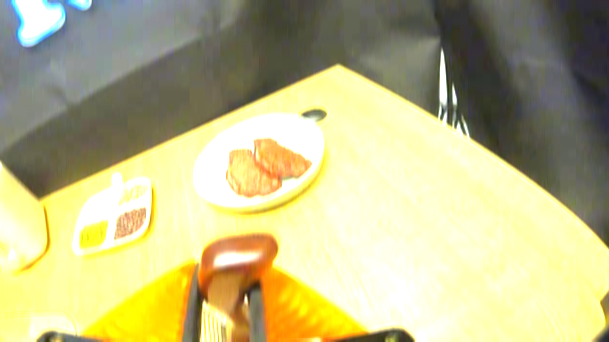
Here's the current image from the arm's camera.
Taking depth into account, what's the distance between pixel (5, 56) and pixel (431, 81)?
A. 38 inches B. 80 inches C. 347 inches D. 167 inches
A.
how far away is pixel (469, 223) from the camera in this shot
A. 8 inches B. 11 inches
B.
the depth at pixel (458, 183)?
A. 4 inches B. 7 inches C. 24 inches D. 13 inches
D.
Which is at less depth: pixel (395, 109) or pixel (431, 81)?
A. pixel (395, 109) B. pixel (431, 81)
A.
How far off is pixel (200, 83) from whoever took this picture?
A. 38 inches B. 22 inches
B.
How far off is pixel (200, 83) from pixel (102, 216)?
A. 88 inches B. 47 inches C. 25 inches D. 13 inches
D.
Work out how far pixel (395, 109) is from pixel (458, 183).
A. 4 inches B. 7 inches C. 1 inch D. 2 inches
B.
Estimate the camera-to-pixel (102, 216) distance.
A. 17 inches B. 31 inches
A.
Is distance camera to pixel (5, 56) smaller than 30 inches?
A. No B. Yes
B.
